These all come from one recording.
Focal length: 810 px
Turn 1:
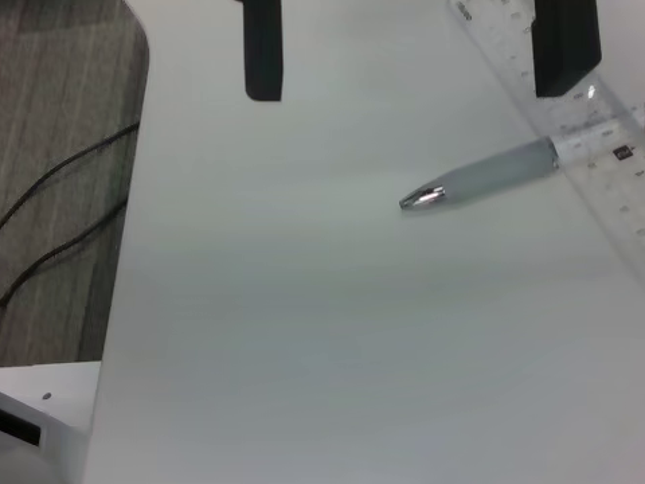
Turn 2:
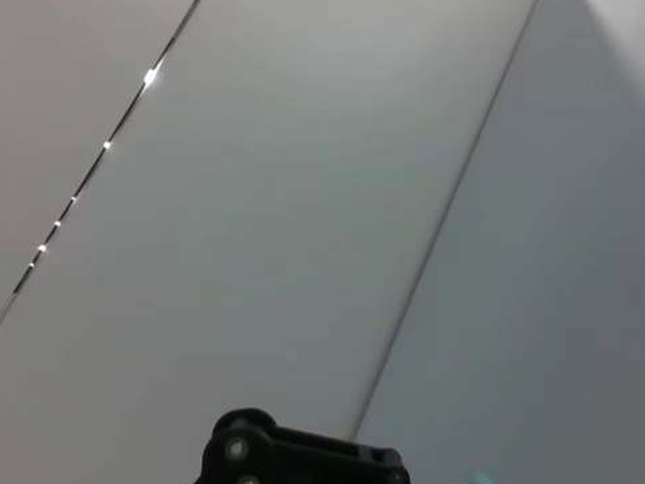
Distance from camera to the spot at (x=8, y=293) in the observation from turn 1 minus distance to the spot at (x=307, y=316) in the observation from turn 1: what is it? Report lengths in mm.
906
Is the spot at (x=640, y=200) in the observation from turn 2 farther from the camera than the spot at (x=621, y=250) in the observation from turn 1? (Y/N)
Y.
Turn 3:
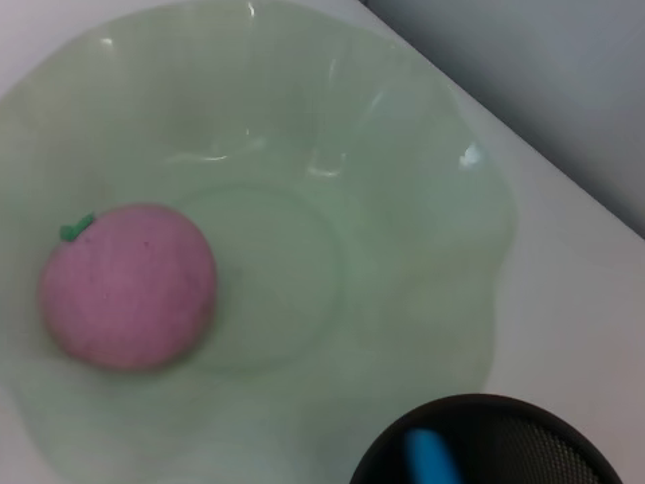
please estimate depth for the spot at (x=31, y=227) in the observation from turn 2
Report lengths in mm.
721
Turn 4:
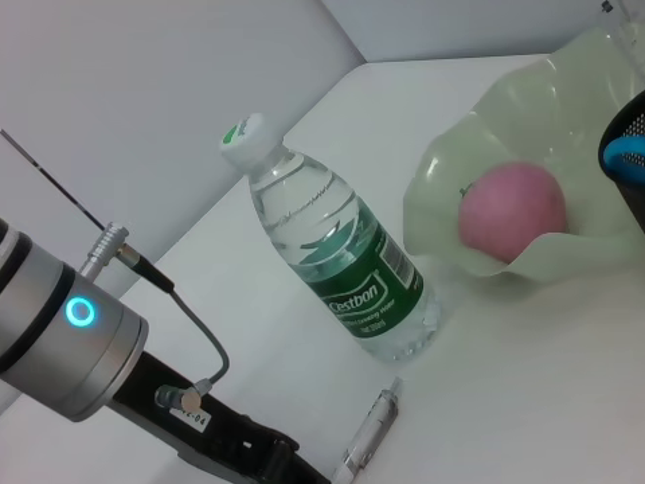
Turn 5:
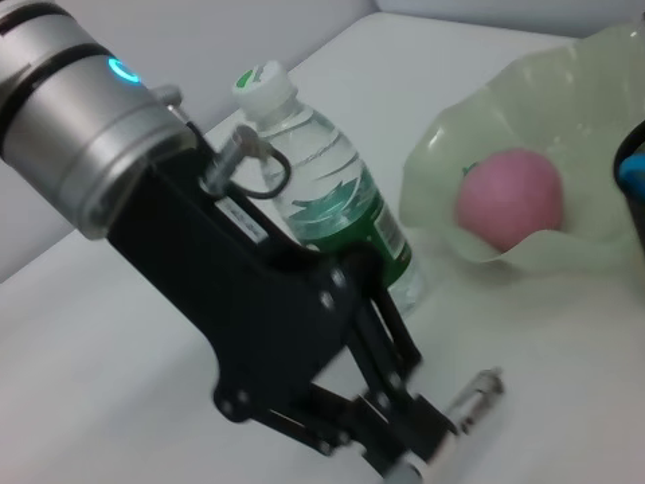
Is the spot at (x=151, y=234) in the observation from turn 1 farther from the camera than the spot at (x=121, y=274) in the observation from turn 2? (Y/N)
N.
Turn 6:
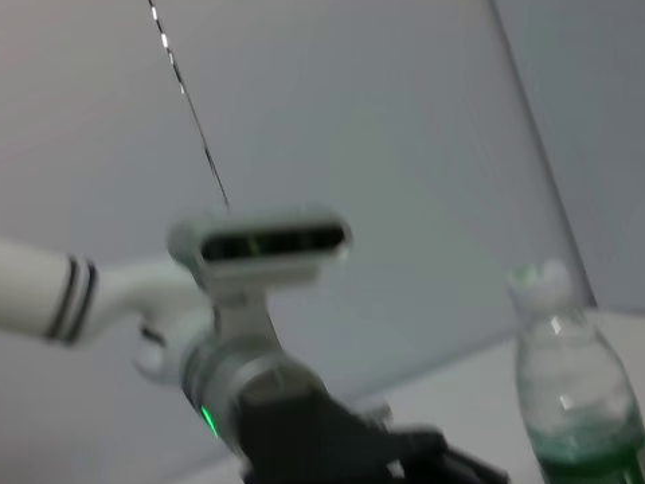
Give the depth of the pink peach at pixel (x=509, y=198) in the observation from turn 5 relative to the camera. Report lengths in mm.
475
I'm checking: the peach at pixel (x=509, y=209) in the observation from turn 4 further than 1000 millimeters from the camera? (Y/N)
N.
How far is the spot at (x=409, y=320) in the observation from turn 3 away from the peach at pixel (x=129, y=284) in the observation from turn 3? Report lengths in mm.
119
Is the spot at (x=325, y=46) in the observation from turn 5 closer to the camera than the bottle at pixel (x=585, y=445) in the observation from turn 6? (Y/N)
N.
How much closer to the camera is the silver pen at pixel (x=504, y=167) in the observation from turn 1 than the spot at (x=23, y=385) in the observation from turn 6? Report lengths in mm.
526
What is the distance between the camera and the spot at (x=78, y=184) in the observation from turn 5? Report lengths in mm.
322
